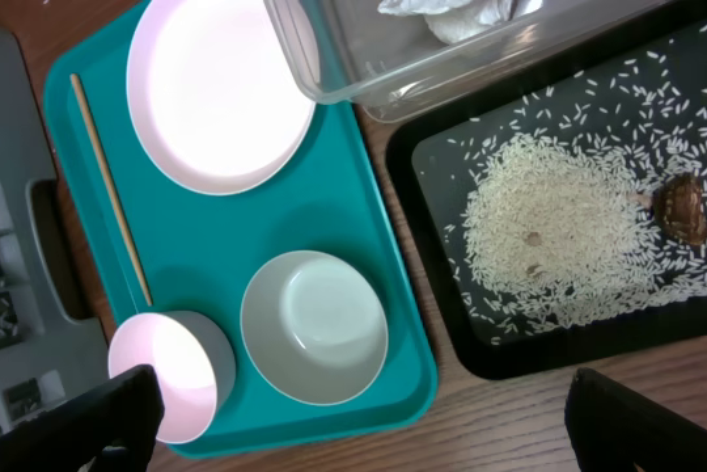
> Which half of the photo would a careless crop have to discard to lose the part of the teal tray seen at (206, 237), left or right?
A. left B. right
A
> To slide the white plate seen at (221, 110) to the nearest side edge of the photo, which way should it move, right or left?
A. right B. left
B
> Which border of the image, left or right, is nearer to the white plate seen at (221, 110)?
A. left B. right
A
